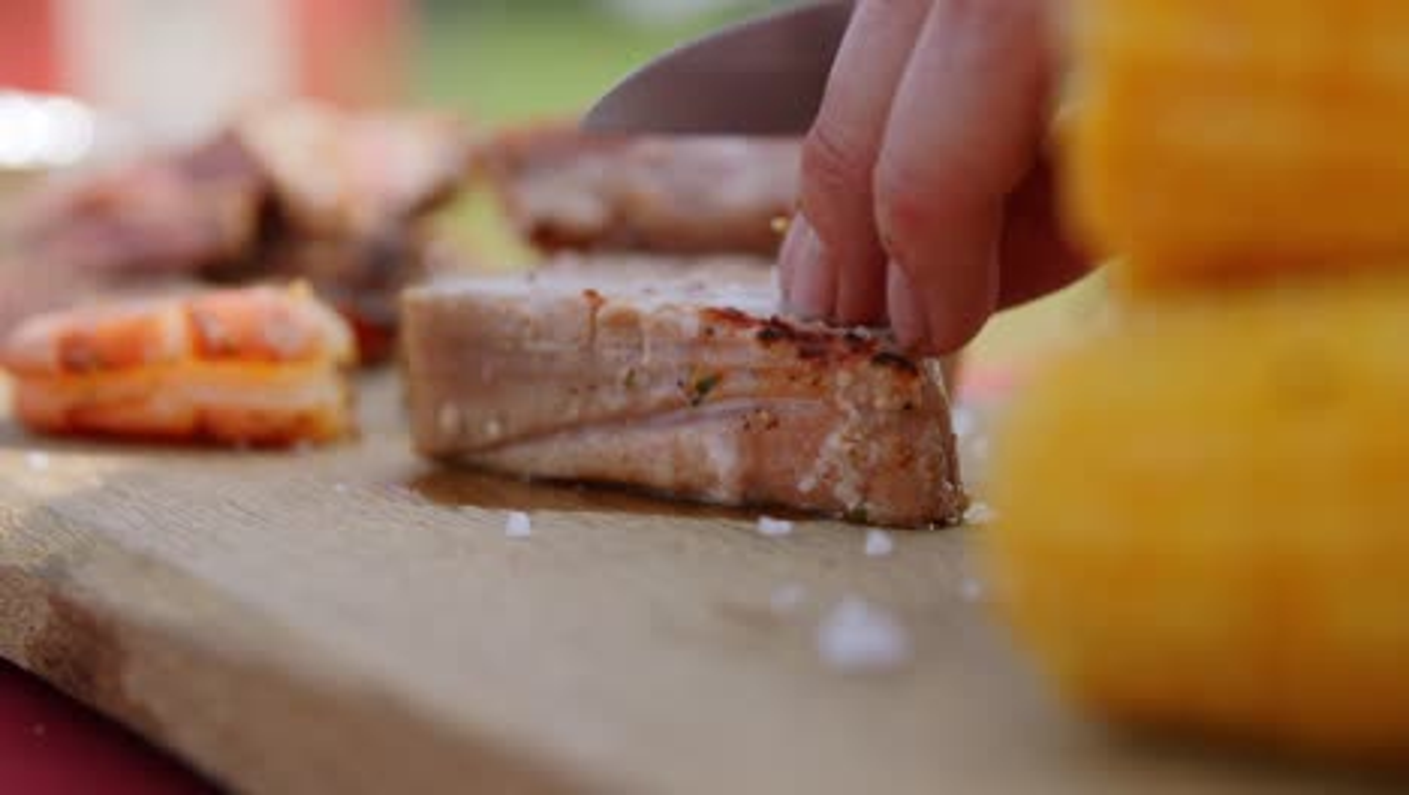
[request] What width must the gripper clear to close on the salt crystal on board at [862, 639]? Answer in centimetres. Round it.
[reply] 1 centimeter
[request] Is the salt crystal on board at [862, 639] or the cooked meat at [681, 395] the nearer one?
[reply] the salt crystal on board
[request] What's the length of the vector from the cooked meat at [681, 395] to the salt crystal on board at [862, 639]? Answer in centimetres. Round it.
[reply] 11 centimeters
